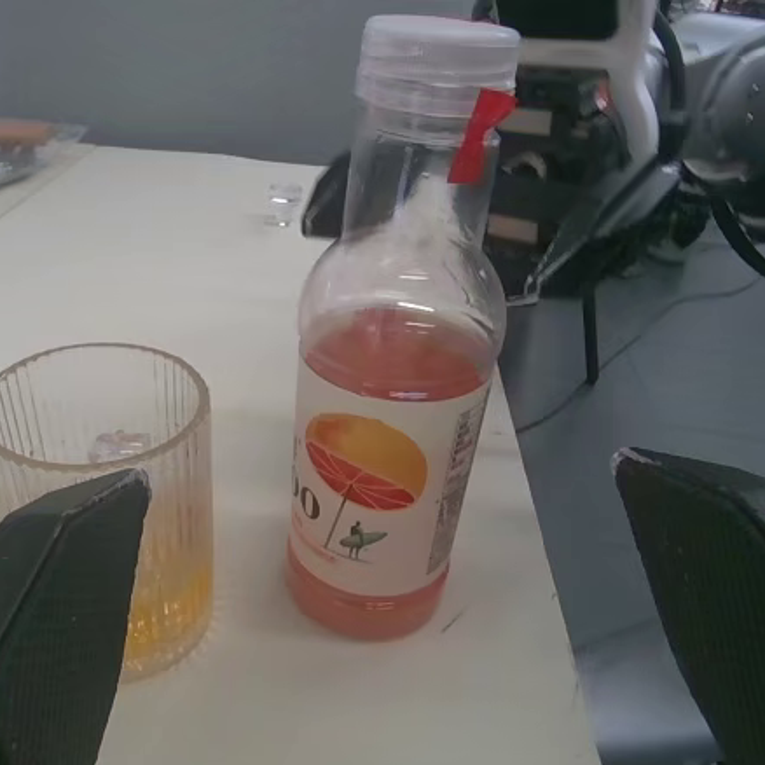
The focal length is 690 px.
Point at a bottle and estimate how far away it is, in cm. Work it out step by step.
Location: (402, 304)
Opposite edges: (298, 323), (504, 332)
Apparent size = √((504 − 298)² + (332 − 323)²) = 206 px
True size ≈ 6.0 cm
Distance from the camera = focal length × true size ÷ apparent size = 690 × 6.0 ÷ 206 = 20.1 cm
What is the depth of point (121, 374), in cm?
23.6
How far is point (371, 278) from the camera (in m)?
0.19
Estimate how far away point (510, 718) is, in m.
0.23
